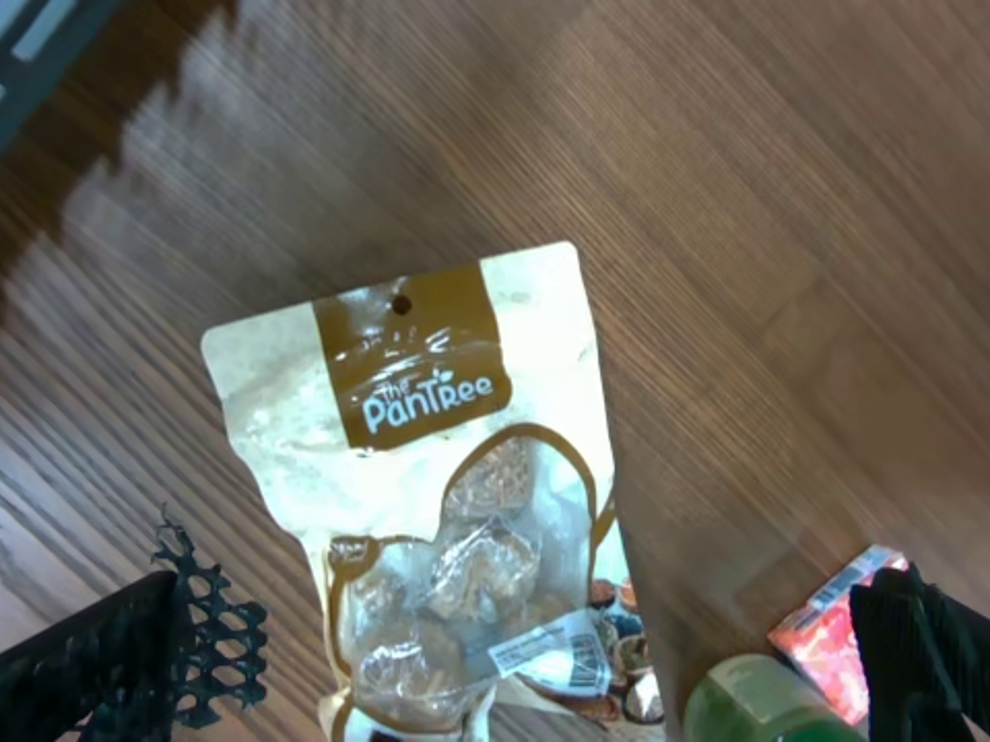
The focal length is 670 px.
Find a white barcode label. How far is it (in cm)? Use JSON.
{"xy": [553, 656], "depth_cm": 27.1}
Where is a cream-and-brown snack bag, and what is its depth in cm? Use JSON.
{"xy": [411, 388], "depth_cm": 26.2}
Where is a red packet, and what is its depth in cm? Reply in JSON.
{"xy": [813, 639], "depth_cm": 32.9}
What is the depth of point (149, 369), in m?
0.268
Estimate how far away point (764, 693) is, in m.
0.310
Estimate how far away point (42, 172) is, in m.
0.254
